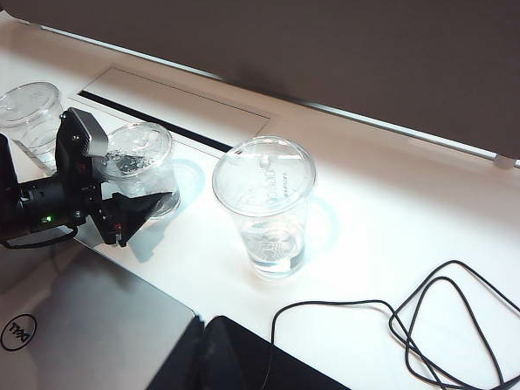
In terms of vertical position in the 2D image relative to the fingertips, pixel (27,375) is further down.
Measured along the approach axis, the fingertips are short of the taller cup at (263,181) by 243 mm.
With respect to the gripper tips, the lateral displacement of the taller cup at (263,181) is 20 mm right.
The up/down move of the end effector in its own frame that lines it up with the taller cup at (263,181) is 107 mm down.
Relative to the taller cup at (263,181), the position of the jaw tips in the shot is lower.
